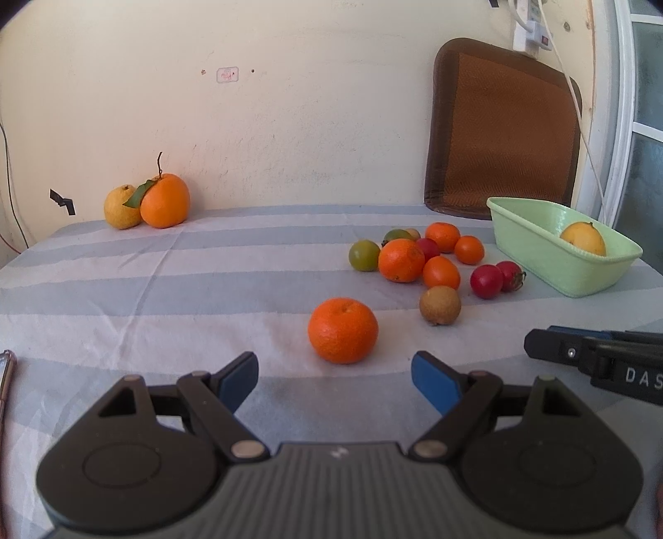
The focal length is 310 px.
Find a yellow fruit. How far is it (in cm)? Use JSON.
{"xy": [121, 207], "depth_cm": 36.2}
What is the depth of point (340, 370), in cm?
17.8
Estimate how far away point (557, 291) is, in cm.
25.6
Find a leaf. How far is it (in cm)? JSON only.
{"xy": [140, 194], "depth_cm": 36.0}
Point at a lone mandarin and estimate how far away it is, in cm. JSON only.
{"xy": [342, 330], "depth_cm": 17.1}
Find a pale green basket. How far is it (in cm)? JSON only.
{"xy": [538, 257], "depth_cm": 26.6}
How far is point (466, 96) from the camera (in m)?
0.408
